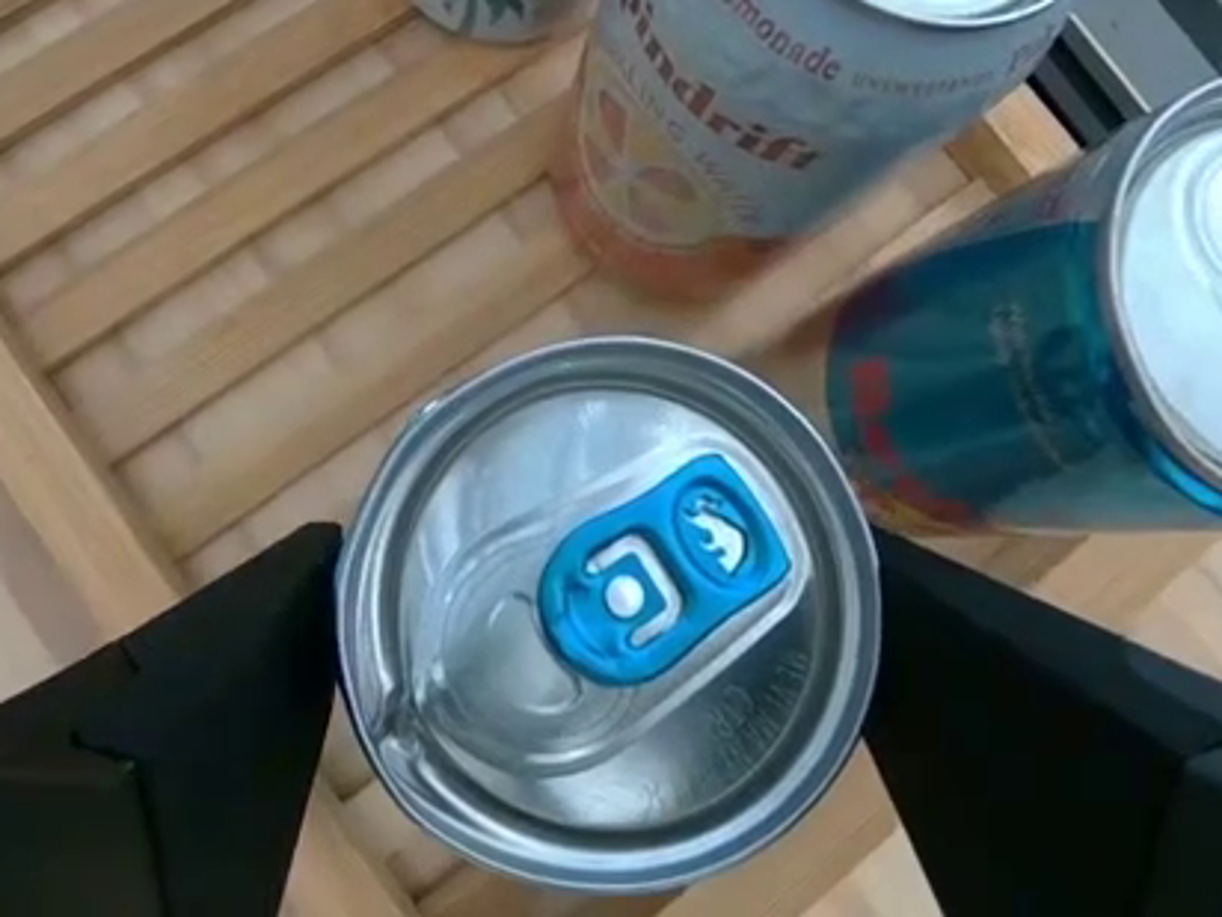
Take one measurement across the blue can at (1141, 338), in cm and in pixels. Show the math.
Real size: about 4.9 cm
Edges: (1141, 117), (1141, 526)
Size in the image = 526 - 117 = 409 px
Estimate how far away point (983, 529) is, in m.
0.156
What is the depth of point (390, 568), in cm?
9.0
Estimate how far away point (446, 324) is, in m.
0.234
